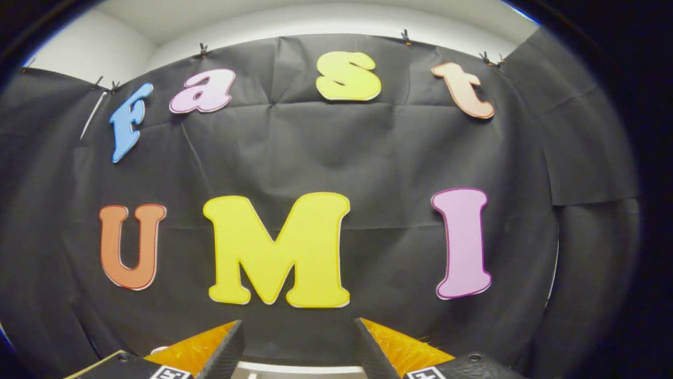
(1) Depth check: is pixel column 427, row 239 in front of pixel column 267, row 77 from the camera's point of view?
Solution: yes
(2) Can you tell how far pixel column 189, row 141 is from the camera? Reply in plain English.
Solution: Relative to the camera, pixel column 189, row 141 sits at a depth of 53.8 centimetres.
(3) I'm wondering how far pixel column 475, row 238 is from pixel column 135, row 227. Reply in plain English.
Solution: The actual distance between pixel column 135, row 227 and pixel column 475, row 238 is close to 94.7 centimetres.
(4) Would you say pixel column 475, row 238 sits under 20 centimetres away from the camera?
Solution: no
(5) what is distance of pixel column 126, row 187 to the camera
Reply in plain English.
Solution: Along the camera's viewing axis, pixel column 126, row 187 is 49.0 centimetres out.
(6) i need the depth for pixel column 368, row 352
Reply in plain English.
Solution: The camera is separated from pixel column 368, row 352 by 10.0 centimetres.
